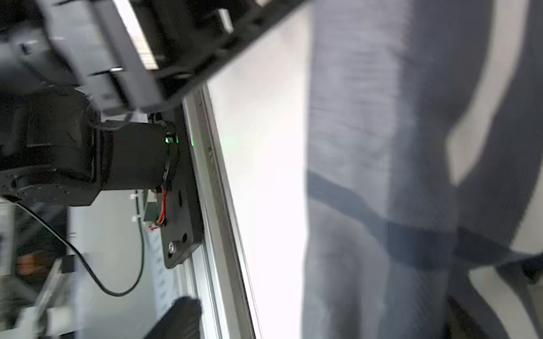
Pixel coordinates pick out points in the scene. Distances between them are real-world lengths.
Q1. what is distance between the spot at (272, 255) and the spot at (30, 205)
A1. 210 mm

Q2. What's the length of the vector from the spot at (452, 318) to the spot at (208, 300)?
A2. 267 mm

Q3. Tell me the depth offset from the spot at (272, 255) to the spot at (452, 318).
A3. -173 mm

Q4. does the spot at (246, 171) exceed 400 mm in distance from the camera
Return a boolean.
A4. false

